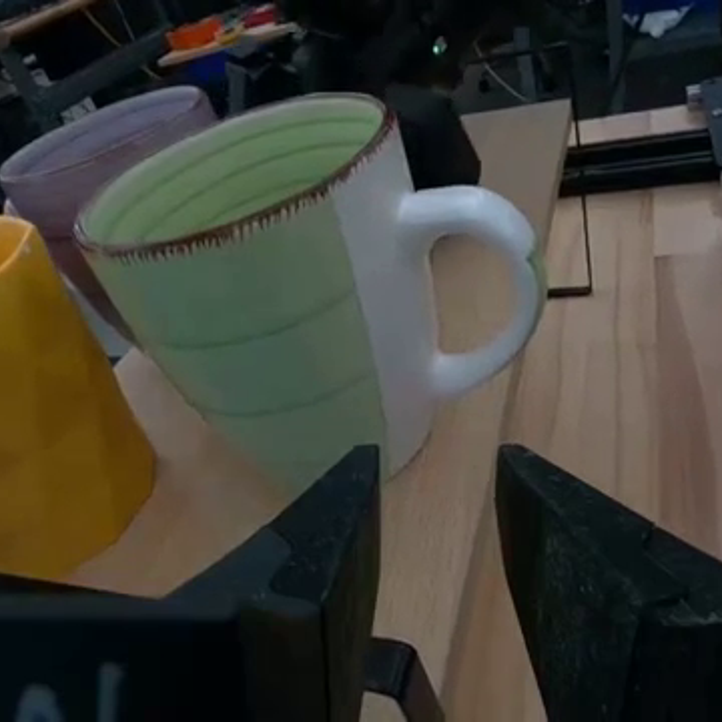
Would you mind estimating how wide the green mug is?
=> 10.8 cm.
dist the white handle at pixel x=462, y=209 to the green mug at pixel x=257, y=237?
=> 5.0 cm.
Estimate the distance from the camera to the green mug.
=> 13.8 cm.
